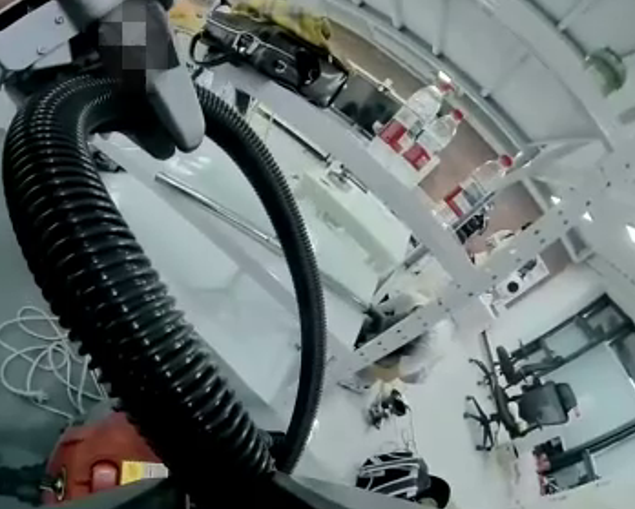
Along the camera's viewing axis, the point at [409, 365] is 146.2 centimetres out.
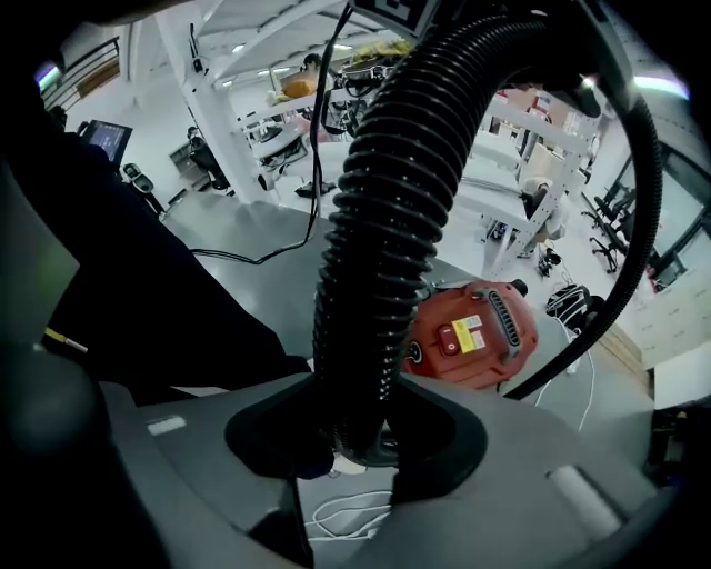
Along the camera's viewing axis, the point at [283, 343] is 71.8 centimetres out.
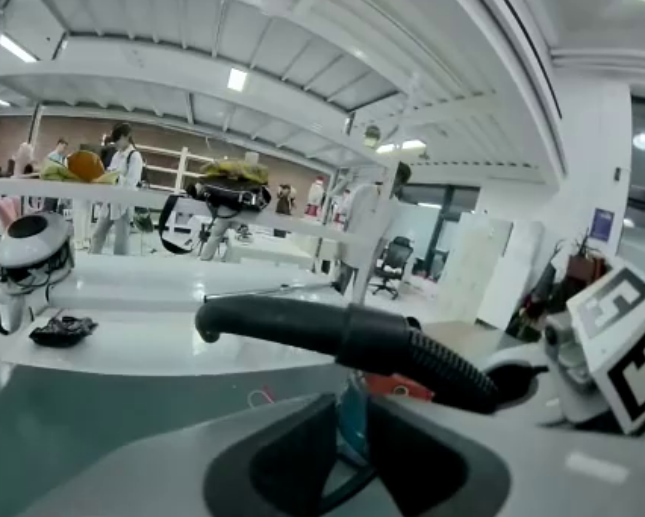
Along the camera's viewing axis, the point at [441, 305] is 359.5 centimetres out.
